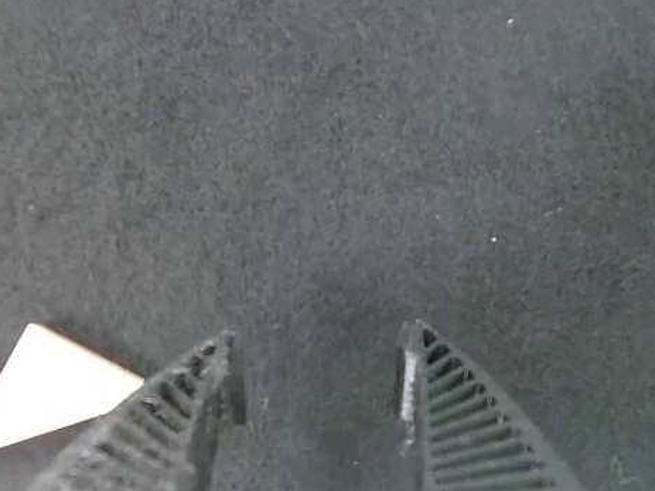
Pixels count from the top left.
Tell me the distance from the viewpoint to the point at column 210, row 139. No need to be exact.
0.17 metres.
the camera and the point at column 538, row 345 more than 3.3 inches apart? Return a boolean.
true
